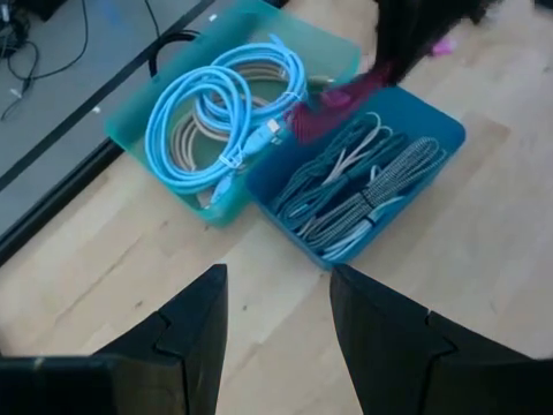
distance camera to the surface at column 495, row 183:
16 in
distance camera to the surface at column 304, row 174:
16 in
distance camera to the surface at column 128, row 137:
17 in
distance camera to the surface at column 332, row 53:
17 in
